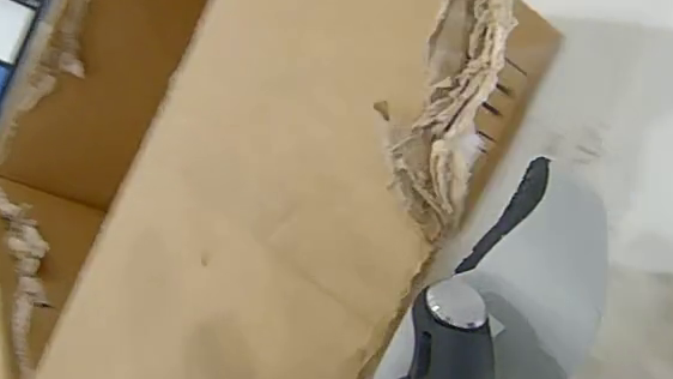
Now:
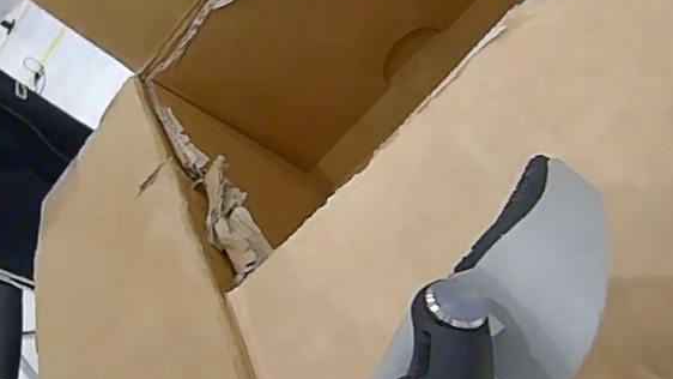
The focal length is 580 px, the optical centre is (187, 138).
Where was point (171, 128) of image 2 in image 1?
out of view
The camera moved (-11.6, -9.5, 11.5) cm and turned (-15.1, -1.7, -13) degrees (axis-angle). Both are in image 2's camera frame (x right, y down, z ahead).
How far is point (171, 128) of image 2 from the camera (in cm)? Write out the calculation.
Match in image 1: out of view, so can't triangulate
Depth ≈ 30.6 cm
